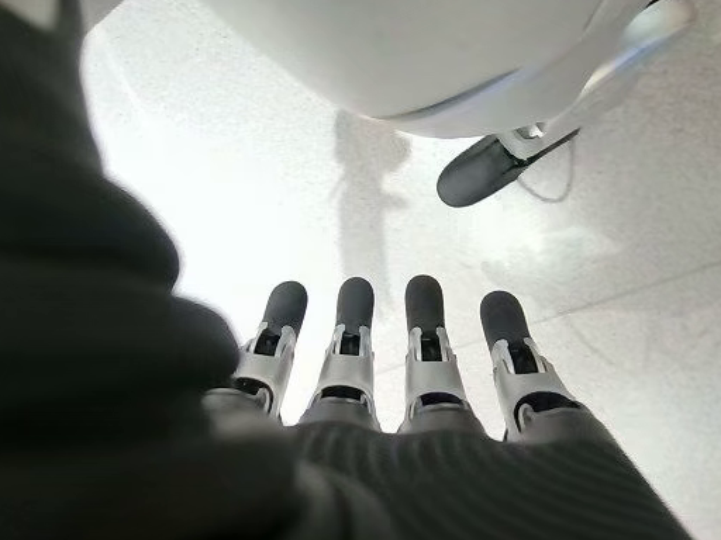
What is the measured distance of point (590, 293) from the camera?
0.51 metres

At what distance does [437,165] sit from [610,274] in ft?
0.82

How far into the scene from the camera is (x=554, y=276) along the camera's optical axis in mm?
518

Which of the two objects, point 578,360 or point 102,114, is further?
point 102,114

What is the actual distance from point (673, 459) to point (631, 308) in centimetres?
19.7

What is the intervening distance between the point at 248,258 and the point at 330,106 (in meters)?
0.27

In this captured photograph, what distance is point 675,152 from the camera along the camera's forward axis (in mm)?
466

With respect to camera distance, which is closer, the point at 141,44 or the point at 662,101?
the point at 662,101

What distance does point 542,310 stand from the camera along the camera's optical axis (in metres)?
0.53

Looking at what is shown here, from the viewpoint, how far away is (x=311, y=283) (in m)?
0.66

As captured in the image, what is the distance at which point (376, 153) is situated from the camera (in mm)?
585

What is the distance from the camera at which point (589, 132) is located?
48.4cm

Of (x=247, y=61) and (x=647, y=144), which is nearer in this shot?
(x=647, y=144)

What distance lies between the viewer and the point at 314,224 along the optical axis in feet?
2.11

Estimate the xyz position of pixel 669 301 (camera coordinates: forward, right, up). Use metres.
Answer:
(0.484, 0.355, -0.037)

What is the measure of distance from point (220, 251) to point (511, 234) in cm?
46.5

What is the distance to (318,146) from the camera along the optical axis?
61.2 cm

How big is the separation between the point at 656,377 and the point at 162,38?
83.1 cm

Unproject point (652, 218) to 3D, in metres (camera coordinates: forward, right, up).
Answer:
(0.480, 0.328, 0.057)

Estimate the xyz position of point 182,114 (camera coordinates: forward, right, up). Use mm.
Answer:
(677, -282, 246)

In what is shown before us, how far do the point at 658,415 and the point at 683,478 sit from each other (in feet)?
0.29
